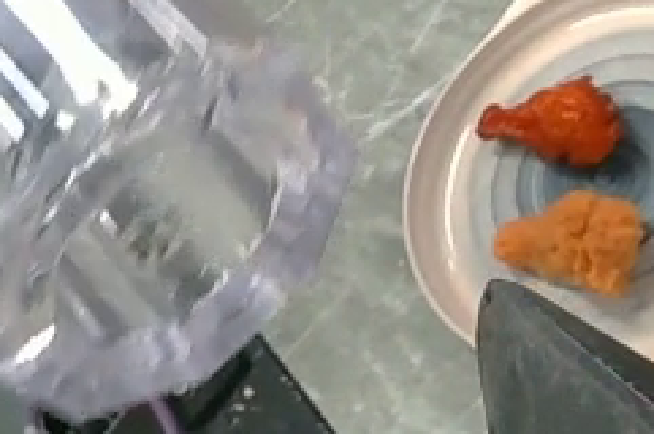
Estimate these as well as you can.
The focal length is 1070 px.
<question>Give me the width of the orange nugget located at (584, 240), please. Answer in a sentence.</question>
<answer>The width of the orange nugget located at (584, 240) is 0.038 m.</answer>
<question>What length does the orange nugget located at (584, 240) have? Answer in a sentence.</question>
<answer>The longest side of the orange nugget located at (584, 240) is approximately 0.055 m.</answer>
